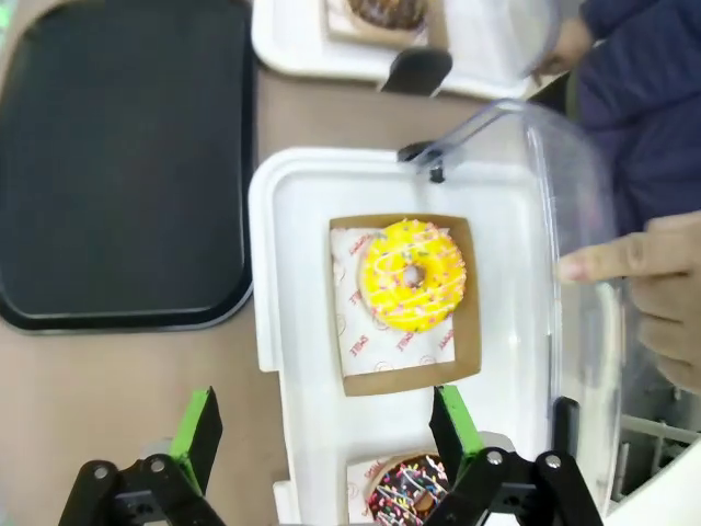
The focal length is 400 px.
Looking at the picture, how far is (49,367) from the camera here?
0.737 feet

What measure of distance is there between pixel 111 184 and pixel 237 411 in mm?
184

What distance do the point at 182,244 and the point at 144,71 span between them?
5.68 inches

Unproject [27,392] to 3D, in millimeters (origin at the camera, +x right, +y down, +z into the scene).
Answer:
(-230, 85, 216)

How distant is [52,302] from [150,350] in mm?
81

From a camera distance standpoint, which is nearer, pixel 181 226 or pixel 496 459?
pixel 496 459

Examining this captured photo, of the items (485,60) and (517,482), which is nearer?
(517,482)

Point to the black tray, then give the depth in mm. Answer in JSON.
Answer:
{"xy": [121, 153], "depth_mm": 247}

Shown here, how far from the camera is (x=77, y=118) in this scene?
240mm

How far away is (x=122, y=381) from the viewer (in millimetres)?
241

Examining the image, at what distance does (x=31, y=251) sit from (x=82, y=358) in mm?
87

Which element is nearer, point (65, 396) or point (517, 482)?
point (517, 482)

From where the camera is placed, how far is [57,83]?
0.24 meters

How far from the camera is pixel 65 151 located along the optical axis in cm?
23.6

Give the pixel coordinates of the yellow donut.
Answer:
(413, 275)

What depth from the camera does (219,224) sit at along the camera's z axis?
10.40 inches

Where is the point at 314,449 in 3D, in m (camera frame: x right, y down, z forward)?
(-0.022, 0.130, 0.279)

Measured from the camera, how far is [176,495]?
78 millimetres

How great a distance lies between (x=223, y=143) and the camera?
0.27 metres
